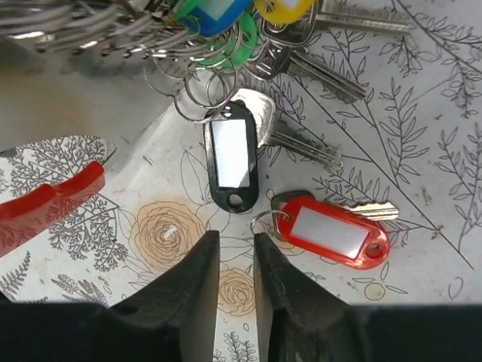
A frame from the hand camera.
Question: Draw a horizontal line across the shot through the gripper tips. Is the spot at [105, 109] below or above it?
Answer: Above

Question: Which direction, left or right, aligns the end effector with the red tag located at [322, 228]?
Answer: Right

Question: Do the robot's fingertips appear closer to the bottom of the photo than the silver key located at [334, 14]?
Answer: Yes

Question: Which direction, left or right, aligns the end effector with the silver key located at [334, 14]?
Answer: Right

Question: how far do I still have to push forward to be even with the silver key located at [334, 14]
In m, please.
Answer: Approx. 0.057 m

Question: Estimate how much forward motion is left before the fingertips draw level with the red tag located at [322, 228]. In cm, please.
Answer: Approx. 1.2 cm

